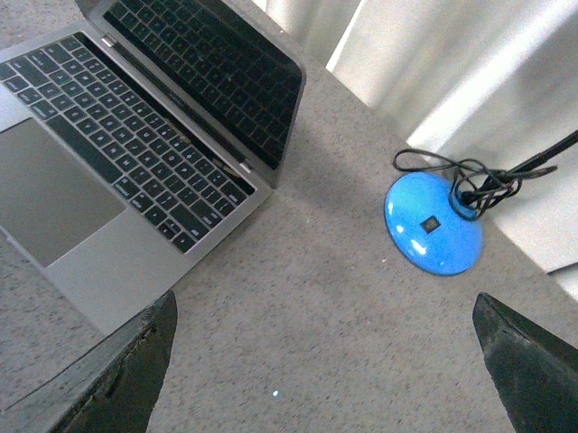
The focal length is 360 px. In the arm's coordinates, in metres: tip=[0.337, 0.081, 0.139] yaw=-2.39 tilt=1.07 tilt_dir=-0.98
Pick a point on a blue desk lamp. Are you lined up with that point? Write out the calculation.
Blue desk lamp: pixel (434, 212)
Going straight down, the gripper lands at: (212, 384)
Error right in the image ≈ 0.232 m
Error up in the image ≈ 0.191 m
Image right, in the arm's axes = (cos(yaw), sin(yaw)) = (cos(-2.39), sin(-2.39)) = (-0.731, -0.683)
Image up, in the arm's axes = (-sin(yaw), cos(yaw)) = (0.683, -0.731)
Move = error right · image right + error up · image up = 0.232 · (-0.731, -0.683) + 0.191 · (0.683, -0.731) = (-0.039, -0.298) m
Target = tip + move = (0.337, 0.081) + (-0.039, -0.298) = (0.298, -0.217) m
Length of the move = √((-0.039)² + (-0.298)²) = 0.301 m
Lined up (within 0.02 m)? 0.301 ≥ 0.02, so no
